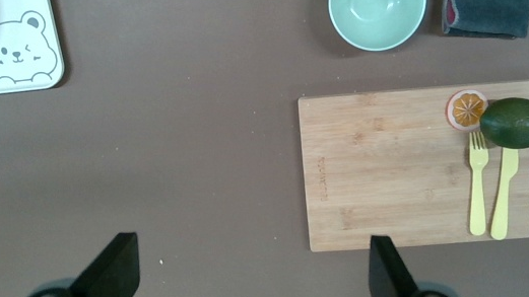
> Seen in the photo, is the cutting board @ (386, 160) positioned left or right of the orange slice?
left
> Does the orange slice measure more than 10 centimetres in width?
no
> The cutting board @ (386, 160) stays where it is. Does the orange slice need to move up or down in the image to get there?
down
